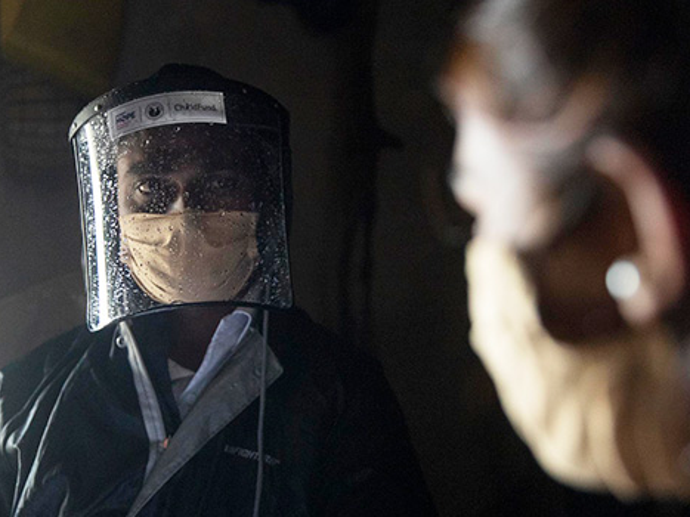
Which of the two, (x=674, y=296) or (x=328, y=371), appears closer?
(x=674, y=296)

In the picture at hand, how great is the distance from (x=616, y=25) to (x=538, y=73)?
68 millimetres

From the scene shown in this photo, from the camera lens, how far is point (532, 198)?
0.63 meters

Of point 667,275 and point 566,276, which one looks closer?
point 667,275

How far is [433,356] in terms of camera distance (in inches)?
44.7

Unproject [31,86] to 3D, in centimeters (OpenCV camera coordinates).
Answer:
(-57, -31, 139)

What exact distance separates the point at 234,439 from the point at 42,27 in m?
0.85

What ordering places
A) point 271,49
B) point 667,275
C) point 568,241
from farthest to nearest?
1. point 271,49
2. point 568,241
3. point 667,275

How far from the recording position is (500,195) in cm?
69

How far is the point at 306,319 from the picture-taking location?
1178 mm

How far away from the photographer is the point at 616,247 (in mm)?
532

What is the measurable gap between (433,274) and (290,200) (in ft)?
0.81

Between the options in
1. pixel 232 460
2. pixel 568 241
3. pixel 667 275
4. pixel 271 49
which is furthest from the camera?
pixel 271 49

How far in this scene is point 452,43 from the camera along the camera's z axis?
1111mm

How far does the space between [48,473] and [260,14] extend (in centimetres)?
79

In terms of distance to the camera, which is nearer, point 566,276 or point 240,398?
point 566,276

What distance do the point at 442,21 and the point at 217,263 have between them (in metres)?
0.50

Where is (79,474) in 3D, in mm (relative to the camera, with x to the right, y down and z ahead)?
(-359, 292, 1038)

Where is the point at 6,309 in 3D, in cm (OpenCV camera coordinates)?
(-61, 9, 140)

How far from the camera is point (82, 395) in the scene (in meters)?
1.10

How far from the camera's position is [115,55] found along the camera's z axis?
137cm

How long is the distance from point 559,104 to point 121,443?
0.77 m

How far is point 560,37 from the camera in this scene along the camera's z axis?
0.54 metres
